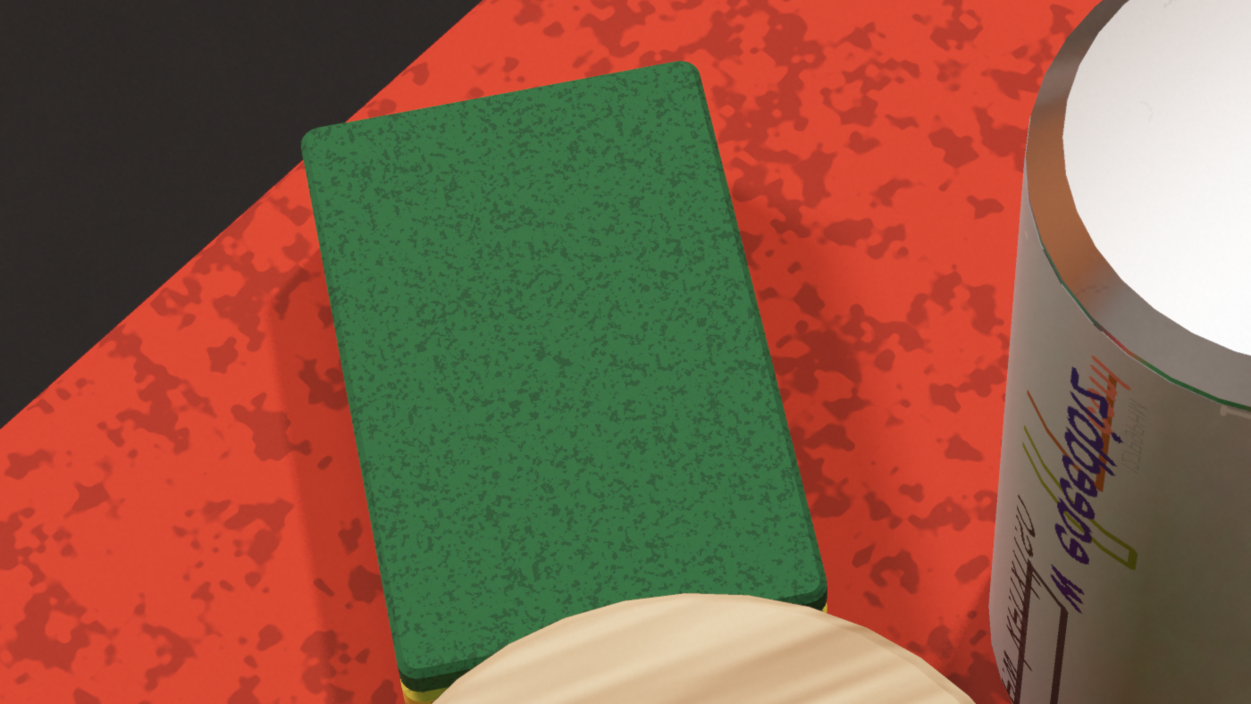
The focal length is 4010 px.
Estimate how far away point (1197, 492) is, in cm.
45.8
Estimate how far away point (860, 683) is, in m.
0.443
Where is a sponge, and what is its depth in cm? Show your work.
Position in the image: (553, 364)
Endpoints: (352, 420), (765, 337)
Size in the image = sqrt((765 - 352)^2 + (420 - 337)^2) = 421 px
Actual size ≈ 5.8 cm
Depth = focal length * actual size / size in the image = 4010 * 5.8 / 421 = 55.2 cm
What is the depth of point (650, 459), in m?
0.540
